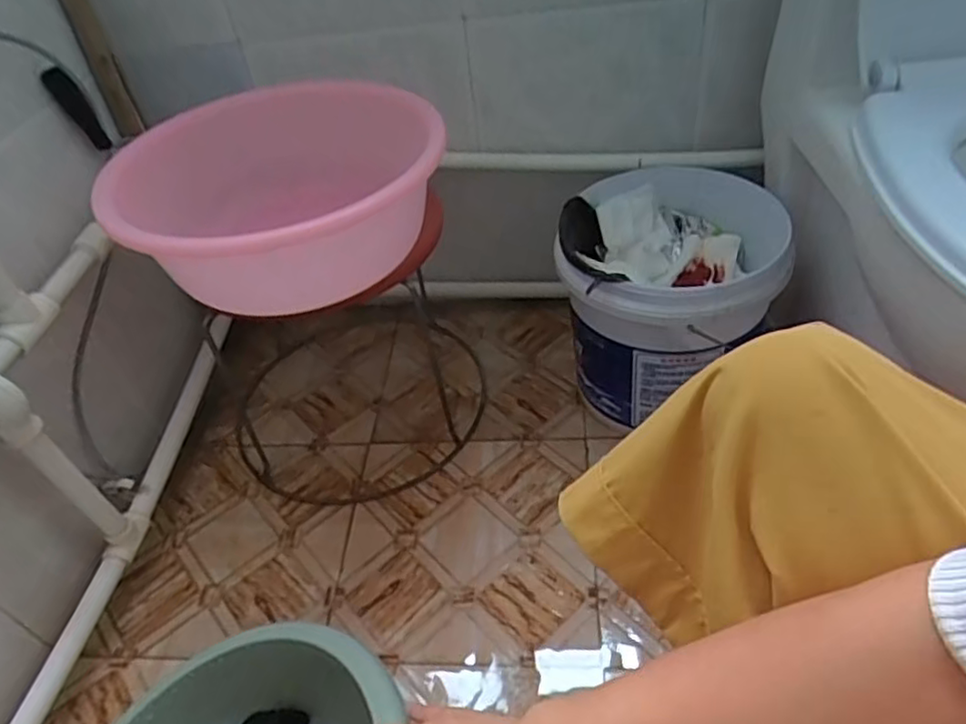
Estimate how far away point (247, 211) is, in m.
0.617
